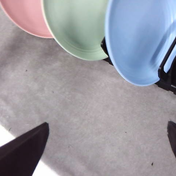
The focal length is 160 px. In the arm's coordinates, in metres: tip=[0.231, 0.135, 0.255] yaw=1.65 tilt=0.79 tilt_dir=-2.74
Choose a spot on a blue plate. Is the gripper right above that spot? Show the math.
Blue plate: at (142, 41)
Going straight down, the gripper lands at: (142, 142)
Offset right in the picture ≈ 0.020 m
Offset up in the picture ≈ 0.178 m
Picture right, in the arm's axes = (cos(yaw), sin(yaw)) = (cos(1.65), sin(1.65)) = (-0.079, 0.997)
Picture up, in the arm's axes = (-sin(yaw), cos(yaw)) = (-0.997, -0.079)
Move = offset right * picture right + offset up * picture up = 0.020 * (-0.079, 0.997) + 0.178 * (-0.997, -0.079) = (-0.179, 0.006) m
New position = tip + move = (0.231, 0.135) + (-0.179, 0.006) = (0.052, 0.141) m
Distance to move = sqrt((-0.179)^2 + 0.006^2) = 0.179 m
Lined up (within 0.02 m)? 0.179 >= 0.02, so no
